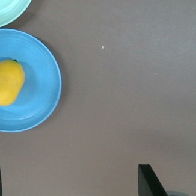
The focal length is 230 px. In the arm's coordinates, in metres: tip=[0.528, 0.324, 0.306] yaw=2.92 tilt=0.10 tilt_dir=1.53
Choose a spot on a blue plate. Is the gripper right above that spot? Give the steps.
Blue plate: at (41, 89)
Where the gripper would land: (75, 82)
Gap right in the image ≈ -0.065 m
Gap up in the image ≈ -0.009 m
Image right, in the arm's axes = (cos(yaw), sin(yaw)) = (cos(2.92), sin(2.92)) = (-0.976, 0.220)
Image up, in the arm's axes = (-sin(yaw), cos(yaw)) = (-0.220, -0.976)
Move = gap right × image right + gap up × image up = -0.065 × (-0.976, 0.220) + (-0.009) × (-0.220, -0.976) = (0.065, -0.006) m
Goal = tip + move = (0.528, 0.324) + (0.065, -0.006) = (0.593, 0.318) m
Distance to move = √(0.065² + (-0.006)²) = 0.065 m
Lined up (within 0.02 m)? 0.065 ≥ 0.02, so no
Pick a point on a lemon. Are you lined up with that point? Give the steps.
Lemon: at (4, 82)
Where the gripper would land: (75, 82)
Gap right in the image ≈ -0.117 m
Gap up in the image ≈ 0.016 m
Image right, in the arm's axes = (cos(yaw), sin(yaw)) = (cos(2.92), sin(2.92)) = (-0.976, 0.220)
Image up, in the arm's axes = (-sin(yaw), cos(yaw)) = (-0.220, -0.976)
Move = gap right × image right + gap up × image up = -0.117 × (-0.976, 0.220) + 0.016 × (-0.220, -0.976) = (0.111, -0.041) m
Goal = tip + move = (0.528, 0.324) + (0.111, -0.041) = (0.639, 0.283) m
Distance to move = √(0.111² + (-0.041)²) = 0.118 m
Lined up (within 0.02 m)? 0.118 ≥ 0.02, so no
